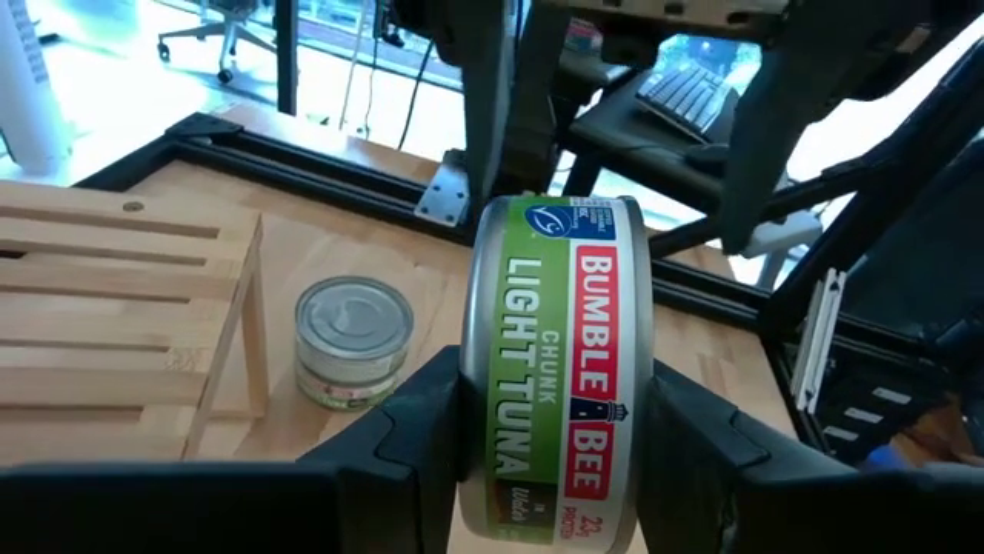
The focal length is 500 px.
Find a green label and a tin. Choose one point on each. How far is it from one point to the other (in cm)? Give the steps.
Green label: pixel (528, 362), depth ~ 8.7 cm
Tin: pixel (558, 310), depth ~ 8.8 cm
Gap across the image ~ 1.1 cm
Depth gap = 8.8 - 8.7 = 0.1 cm
Straight-line distance = sqrt(gap across the image**2 + depth gap**2) = sqrt(1.1**2 + 0.1**2) = 1.1 cm
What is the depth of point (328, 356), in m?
0.336
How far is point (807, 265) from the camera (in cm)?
53.5
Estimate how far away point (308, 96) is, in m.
2.558
